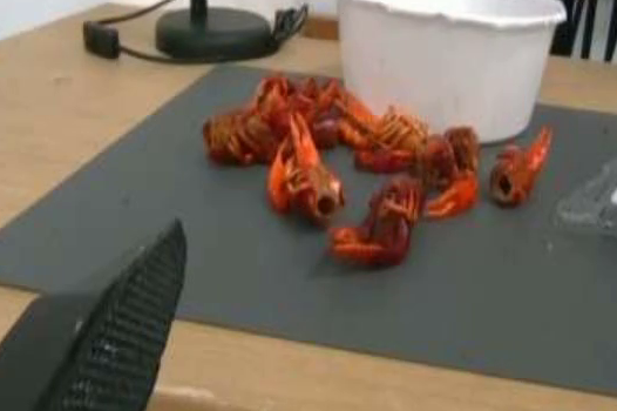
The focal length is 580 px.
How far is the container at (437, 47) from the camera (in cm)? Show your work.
Physical size ≈ 18.4 cm
Edges: (339, 23), (542, 74)
Apparent size = √((542 - 339)² + (74 - 23)²) = 209 px
Depth = focal length · physical size / apparent size = 580 · 18.4 / 209 = 51.1 cm
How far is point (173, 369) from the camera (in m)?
0.262
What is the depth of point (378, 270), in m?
0.339
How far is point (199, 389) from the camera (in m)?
0.254
